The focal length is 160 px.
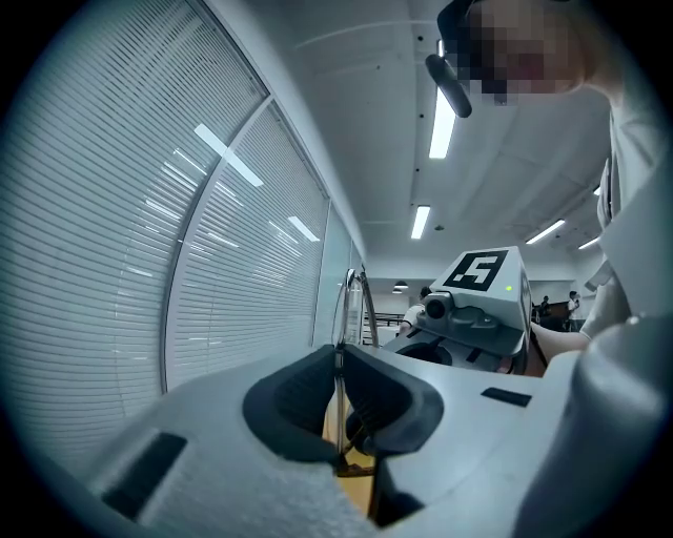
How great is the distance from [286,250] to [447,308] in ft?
3.080

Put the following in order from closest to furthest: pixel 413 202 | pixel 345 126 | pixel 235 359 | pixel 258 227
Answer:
1. pixel 235 359
2. pixel 258 227
3. pixel 345 126
4. pixel 413 202

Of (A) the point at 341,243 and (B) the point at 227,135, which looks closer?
(B) the point at 227,135

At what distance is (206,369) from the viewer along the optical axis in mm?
437

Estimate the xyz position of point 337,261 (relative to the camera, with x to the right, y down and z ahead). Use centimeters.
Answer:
(0.2, -7.9, 188.3)

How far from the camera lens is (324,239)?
1499 millimetres

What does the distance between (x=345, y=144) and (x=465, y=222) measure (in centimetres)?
344.4

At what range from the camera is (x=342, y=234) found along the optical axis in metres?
2.072

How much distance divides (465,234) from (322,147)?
4395 millimetres

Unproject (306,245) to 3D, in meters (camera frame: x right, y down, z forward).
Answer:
(-0.232, -0.172, 1.194)

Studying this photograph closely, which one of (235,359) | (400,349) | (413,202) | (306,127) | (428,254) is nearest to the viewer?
(400,349)

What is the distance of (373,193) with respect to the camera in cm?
296.3

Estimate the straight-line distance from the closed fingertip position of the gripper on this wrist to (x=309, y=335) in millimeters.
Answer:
1275

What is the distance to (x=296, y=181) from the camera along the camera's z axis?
1.010 metres

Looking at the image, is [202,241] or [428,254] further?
[428,254]

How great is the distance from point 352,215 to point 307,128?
5.472 ft

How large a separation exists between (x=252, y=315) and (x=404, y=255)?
162.11 inches

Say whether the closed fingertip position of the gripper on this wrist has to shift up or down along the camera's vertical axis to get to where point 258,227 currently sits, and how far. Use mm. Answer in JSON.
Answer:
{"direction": "up", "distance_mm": 252}

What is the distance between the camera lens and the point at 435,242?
3906 mm

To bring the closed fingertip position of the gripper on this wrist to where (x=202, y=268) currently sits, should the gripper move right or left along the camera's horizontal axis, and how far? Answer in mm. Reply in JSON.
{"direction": "left", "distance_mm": 482}

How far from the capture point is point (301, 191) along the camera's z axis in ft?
3.564

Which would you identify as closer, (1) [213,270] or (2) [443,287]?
(2) [443,287]

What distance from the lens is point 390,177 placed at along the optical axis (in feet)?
8.201

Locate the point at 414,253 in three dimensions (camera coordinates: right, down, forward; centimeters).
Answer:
(211.1, -37.9, 403.8)

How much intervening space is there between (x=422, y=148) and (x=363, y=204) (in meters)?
1.551

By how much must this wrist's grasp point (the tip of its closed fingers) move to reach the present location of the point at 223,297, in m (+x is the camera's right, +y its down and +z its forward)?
(-0.458, 0.067, 0.437)

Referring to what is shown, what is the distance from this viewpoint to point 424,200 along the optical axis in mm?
3016
